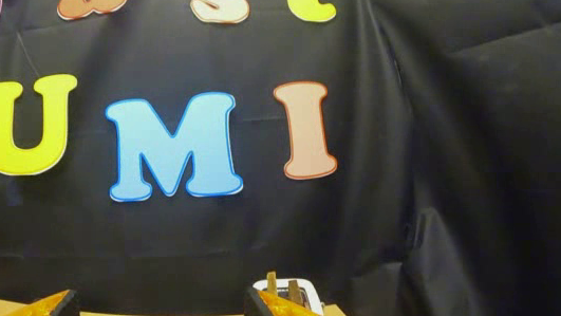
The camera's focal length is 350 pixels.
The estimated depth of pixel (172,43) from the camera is 97.5 cm.
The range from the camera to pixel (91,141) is 85.1 cm.
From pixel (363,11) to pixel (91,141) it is 113.2 cm.
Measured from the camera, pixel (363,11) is 120.8 cm away.
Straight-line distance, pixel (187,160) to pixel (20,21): 80.1 cm.
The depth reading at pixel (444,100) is 92.7 cm.
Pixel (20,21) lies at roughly 80.7 cm from the camera.
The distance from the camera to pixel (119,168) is 86.4 cm.
